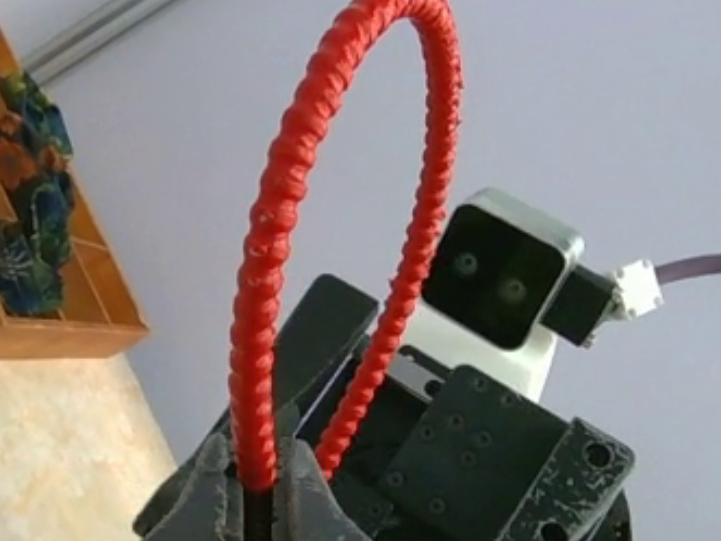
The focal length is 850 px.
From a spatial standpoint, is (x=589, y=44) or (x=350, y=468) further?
(x=589, y=44)

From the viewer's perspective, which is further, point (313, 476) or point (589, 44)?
point (589, 44)

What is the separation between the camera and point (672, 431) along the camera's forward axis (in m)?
0.790

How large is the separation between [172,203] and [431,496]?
0.676 metres

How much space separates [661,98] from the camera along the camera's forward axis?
0.833m

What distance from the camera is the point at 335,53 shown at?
0.116 meters

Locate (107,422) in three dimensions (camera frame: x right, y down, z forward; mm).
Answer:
(-213, 128, 689)

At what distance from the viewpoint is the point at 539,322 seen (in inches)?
11.41

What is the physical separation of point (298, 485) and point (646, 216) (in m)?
0.760

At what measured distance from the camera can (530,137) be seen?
84.4cm

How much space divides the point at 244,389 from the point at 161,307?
30.40 inches

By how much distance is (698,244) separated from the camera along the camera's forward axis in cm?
81.1

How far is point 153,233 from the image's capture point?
878 mm

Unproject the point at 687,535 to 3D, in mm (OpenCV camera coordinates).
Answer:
(291, 238, 776)

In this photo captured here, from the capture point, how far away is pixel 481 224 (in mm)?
287

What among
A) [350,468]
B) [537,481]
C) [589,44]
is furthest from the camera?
[589,44]

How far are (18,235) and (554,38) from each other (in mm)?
546
